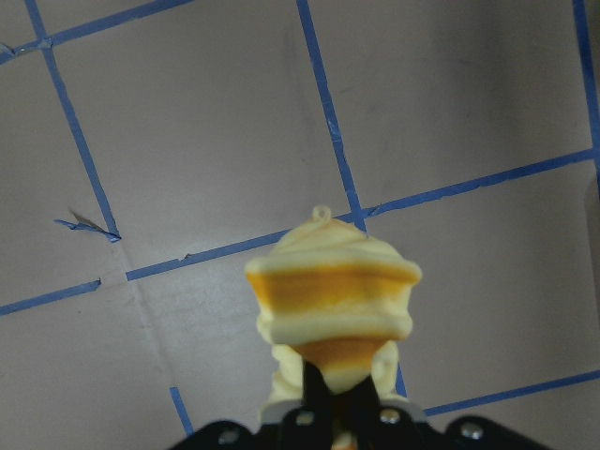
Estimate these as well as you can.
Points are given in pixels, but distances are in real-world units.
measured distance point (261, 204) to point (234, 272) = 7.8 cm
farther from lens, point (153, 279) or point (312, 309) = point (153, 279)
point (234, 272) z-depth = 45.8 cm
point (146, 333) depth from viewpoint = 47.7 cm
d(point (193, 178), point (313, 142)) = 12.5 cm
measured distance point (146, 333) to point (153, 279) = 6.3 cm
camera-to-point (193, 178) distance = 43.6 cm
